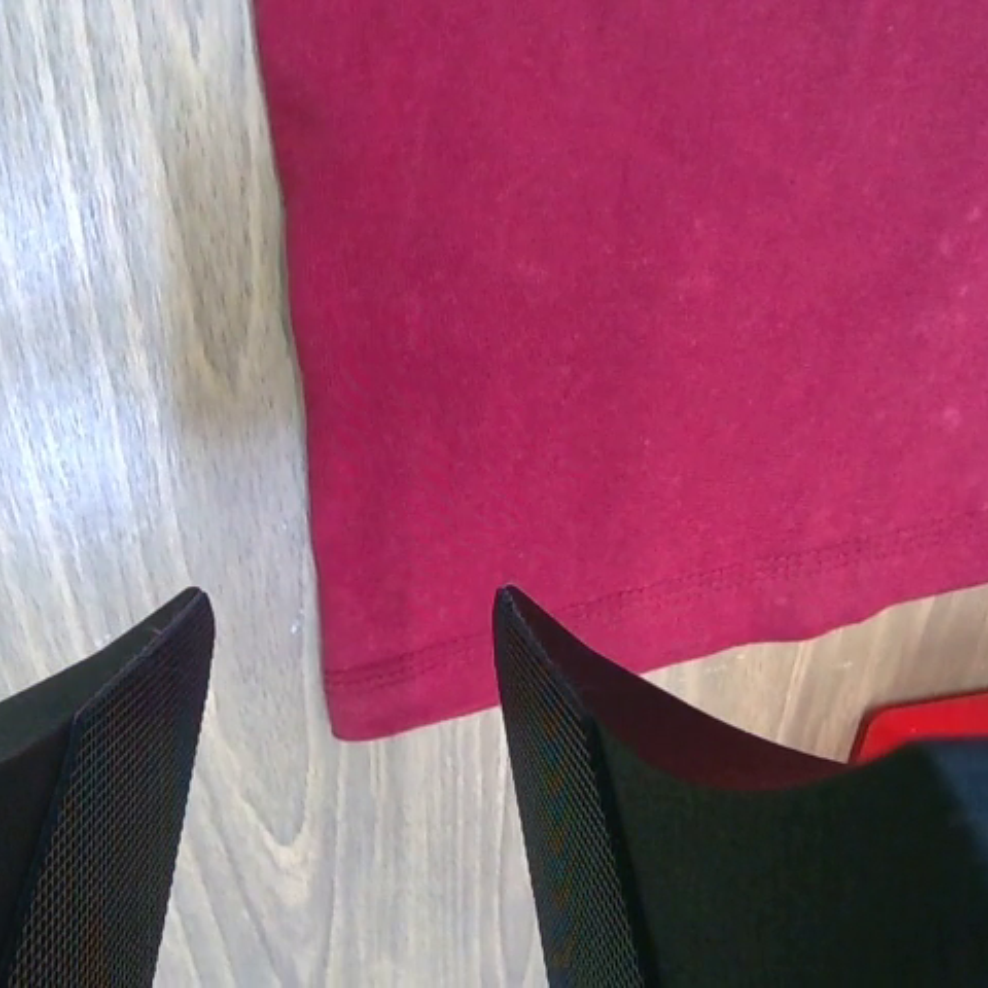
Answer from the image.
Operator: What distance is the cloth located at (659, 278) from the robot's fingertips? A rough figure will do.
Robot: 0.11 m
